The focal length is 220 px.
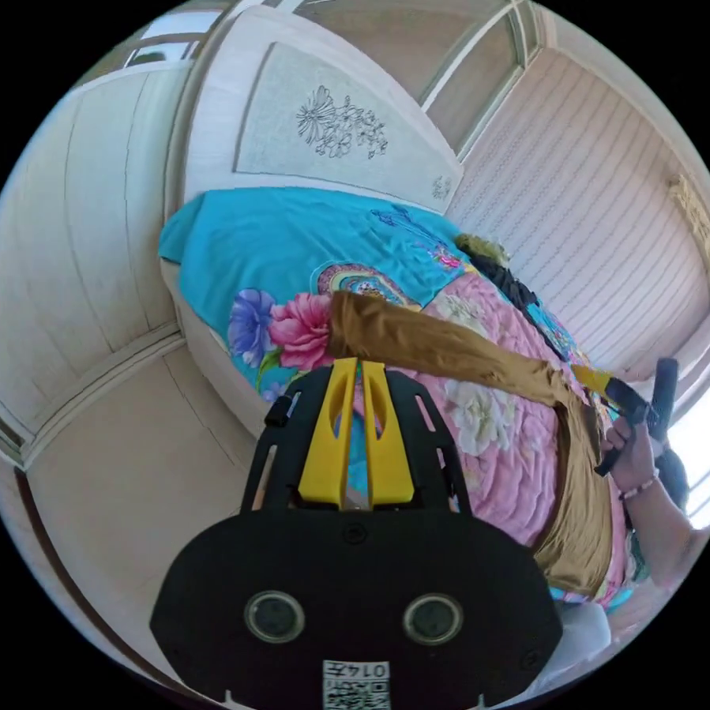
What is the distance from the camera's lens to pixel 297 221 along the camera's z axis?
531 mm

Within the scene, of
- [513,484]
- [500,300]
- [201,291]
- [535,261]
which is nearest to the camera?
[513,484]

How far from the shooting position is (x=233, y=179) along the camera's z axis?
0.476m

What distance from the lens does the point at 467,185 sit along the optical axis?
159.2 cm

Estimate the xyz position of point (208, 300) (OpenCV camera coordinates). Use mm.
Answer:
(-289, -108, 379)

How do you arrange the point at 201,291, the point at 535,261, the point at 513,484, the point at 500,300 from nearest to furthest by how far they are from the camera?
the point at 513,484
the point at 201,291
the point at 500,300
the point at 535,261

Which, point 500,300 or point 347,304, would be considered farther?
point 500,300

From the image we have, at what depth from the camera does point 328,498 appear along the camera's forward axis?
5.9 cm

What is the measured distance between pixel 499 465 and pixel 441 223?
1.624m

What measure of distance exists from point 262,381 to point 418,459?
0.322m

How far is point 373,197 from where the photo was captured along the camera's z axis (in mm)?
1028

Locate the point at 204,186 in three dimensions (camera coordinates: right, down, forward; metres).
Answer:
(-0.418, -0.462, 0.425)

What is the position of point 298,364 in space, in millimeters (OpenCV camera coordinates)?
(-86, 14, 335)

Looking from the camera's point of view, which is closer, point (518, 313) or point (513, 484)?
point (513, 484)

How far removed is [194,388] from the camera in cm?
89.2

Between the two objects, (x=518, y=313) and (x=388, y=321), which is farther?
(x=518, y=313)

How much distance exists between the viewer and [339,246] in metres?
0.532

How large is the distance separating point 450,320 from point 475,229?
193.2 centimetres

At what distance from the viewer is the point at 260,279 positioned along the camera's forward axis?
1.252ft

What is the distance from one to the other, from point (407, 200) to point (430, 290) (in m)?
1.098

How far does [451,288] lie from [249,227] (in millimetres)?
633

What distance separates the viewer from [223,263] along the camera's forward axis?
387mm

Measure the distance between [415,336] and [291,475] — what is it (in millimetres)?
361
